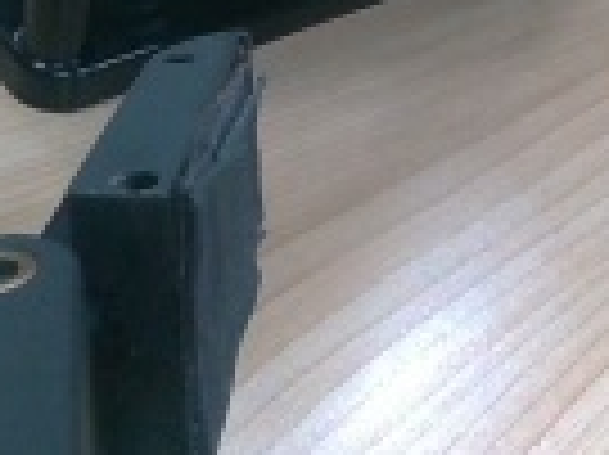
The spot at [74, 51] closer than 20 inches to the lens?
Yes
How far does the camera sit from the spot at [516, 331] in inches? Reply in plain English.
About 9.8 inches from the camera.
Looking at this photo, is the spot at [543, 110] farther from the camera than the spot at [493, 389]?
Yes
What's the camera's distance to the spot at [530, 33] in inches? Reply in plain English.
13.4 inches from the camera.
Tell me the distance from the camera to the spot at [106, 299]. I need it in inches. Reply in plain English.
The spot at [106, 299] sits about 3.3 inches away.
